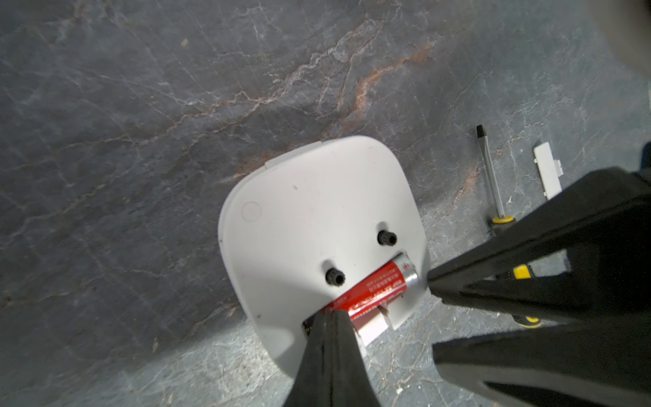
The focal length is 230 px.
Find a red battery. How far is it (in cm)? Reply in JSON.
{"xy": [390, 282], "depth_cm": 10.5}
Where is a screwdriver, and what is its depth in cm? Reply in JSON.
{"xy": [496, 222], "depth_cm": 18.7}
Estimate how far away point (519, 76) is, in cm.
21.7
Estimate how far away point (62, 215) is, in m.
0.093
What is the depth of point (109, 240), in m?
0.098
